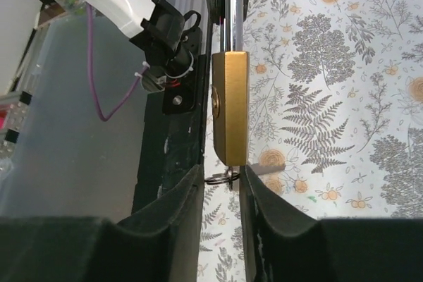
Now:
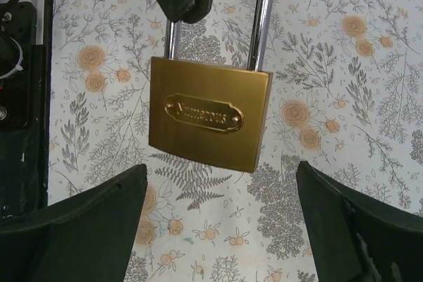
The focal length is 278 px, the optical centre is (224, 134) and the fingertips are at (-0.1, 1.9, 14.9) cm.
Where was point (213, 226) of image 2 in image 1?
[336, 189]
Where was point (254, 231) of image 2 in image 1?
[377, 197]
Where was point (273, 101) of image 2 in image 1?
[399, 80]
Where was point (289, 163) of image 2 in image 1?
[417, 136]
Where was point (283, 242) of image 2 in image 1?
[410, 211]
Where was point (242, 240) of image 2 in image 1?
[365, 204]
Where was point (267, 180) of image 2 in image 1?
[392, 151]
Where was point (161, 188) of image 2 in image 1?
[289, 154]
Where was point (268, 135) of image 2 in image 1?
[394, 110]
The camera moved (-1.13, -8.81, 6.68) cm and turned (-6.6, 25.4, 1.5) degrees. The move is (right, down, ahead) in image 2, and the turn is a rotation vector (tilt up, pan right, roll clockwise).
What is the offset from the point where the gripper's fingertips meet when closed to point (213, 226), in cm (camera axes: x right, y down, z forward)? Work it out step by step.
Same point in image 1: (336, 189)
Lens distortion: small
Corrected for the turn = (336, 189) rotated by (6.6, -25.4, -1.5) degrees = (207, 152)
Disparity in y = 152 - 226 = -74 px
Pixels from centre = 152 - 134 = 18 px
Depth = (focal length × move down - pixels from centre × move ahead) / disparity = (278 × (-8.81) - 18 × 6.68) / (-74) = (-2449.18 - 120.24) / (-74) = -2569.42 / (-74) = 34.7 cm
Right of the camera = (x - centre x) × depth / focal length = (213 - 224) × 34.7 / 278 = -1.4 cm
Down from the camera = (y - centre y) × depth / focal length = (226 - 134) × 34.7 / 278 = 11.5 cm
From the fingertips = (right, down, depth) - fingertips = (-1.4, 11.5, 34.7) - (-0.1, 1.9, 14.9) = (-1.3, 9.6, 19.8) cm
Between the fingers? no
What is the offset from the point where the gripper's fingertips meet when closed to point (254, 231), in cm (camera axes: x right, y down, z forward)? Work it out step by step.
Same point in image 1: (377, 197)
Lens distortion: small
Corrected for the turn = (377, 197) rotated by (6.6, -25.4, -1.5) degrees = (240, 156)
Disparity in y = 156 - 231 = -75 px
Pixels from centre = 156 - 134 = 22 px
Depth = (focal length × move down - pixels from centre × move ahead) / disparity = (278 × (-8.81) - 22 × 6.68) / (-75) = (-2449.18 - 146.96) / (-75) = -2596.14 / (-75) = 34.6 cm
Right of the camera = (x - centre x) × depth / focal length = (254 - 224) × 34.6 / 278 = 3.7 cm
Down from the camera = (y - centre y) × depth / focal length = (231 - 134) × 34.6 / 278 = 12.1 cm
From the fingertips = (right, down, depth) - fingertips = (3.7, 12.1, 34.6) - (-0.1, 1.9, 14.9) = (3.8, 10.2, 19.7) cm
Between the fingers? no
